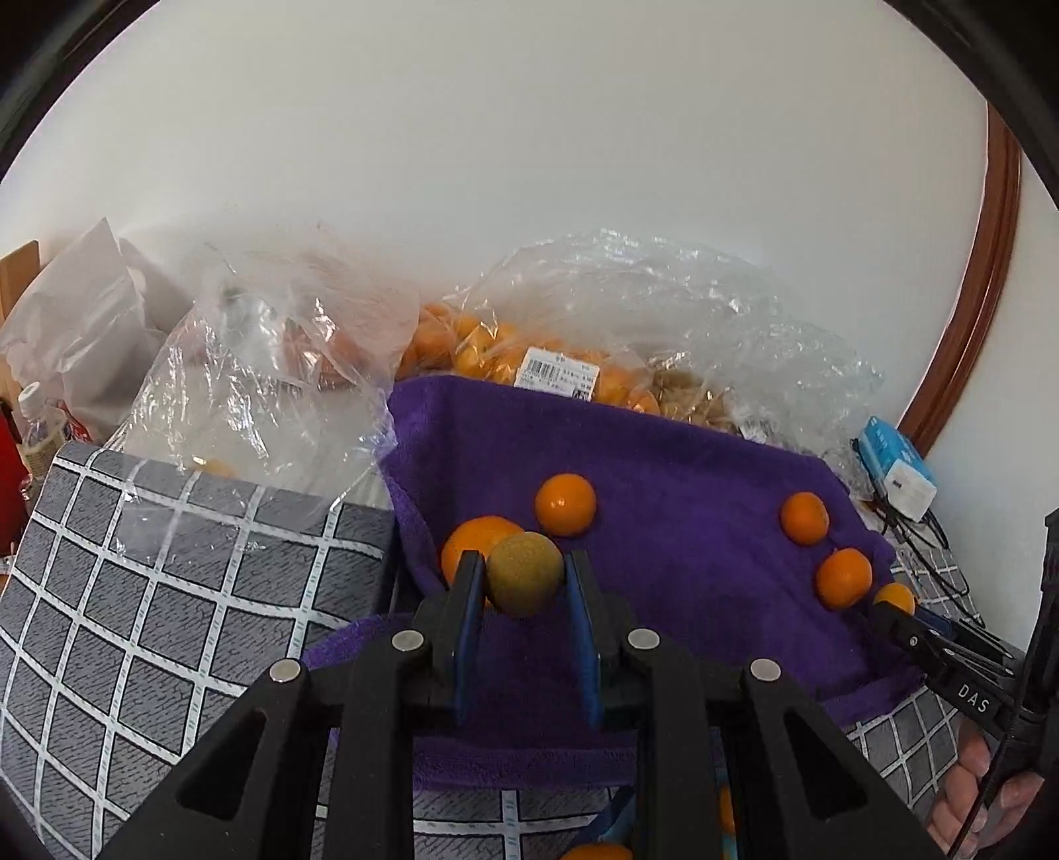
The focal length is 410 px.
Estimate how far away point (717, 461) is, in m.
0.273
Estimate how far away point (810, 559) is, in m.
0.233
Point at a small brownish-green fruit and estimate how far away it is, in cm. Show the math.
Position in the image: (523, 568)
Opposite edges: (524, 532), (524, 616)
Size in pixels = 616 - 532 = 84 px
Physical size ≈ 2.4 cm
Distance = focal length * physical size / size in pixels = 410 * 2.4 / 84 = 11.7 cm
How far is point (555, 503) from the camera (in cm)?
19.6
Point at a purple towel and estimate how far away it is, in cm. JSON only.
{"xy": [686, 536], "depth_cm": 22.8}
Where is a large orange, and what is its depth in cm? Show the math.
Position in the image: (480, 532)
Opposite edges: (441, 567), (503, 518)
Size in pixels = sqrt((503 - 441)^2 + (567 - 518)^2) = 79 px
Physical size ≈ 3.3 cm
Distance = focal length * physical size / size in pixels = 410 * 3.3 / 79 = 17.1 cm
